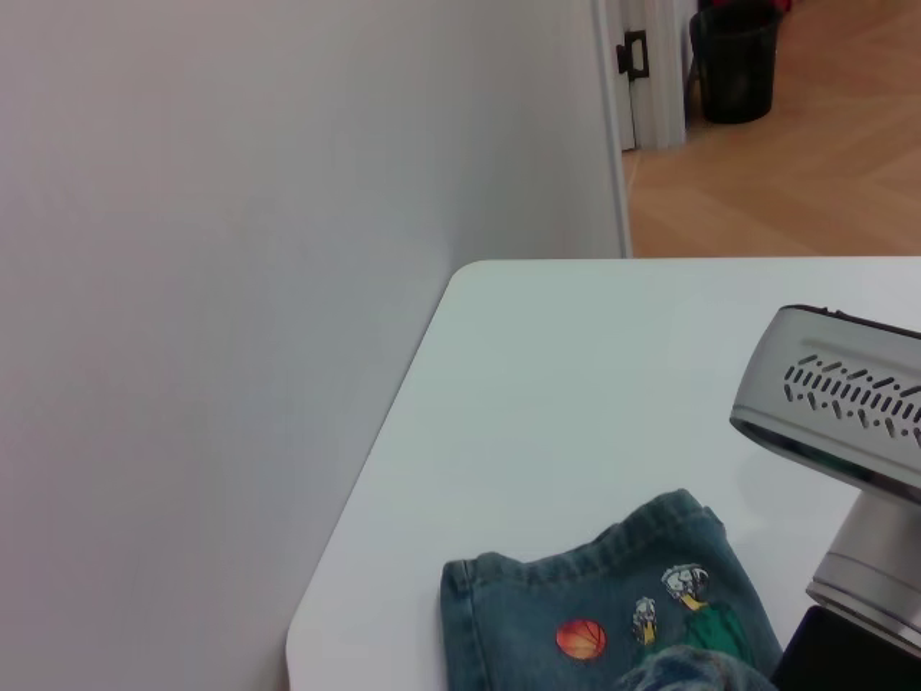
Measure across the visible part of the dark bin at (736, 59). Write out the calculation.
True size ~ 18.3 cm
Edges: (695, 62), (774, 62)
Size in pixels = 774 - 695 = 79 px
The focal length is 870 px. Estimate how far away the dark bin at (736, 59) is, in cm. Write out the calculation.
Depth = focal length * true size / size in pixels = 870 * 18.3 / 79 = 201.5 cm
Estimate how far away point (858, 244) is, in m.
1.750
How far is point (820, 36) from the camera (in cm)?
242.2
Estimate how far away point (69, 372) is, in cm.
37.2
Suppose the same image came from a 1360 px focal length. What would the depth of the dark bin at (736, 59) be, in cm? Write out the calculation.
Depth = focal length * true size / size in pixels = 1360 * 18.3 / 79 = 315.0 cm
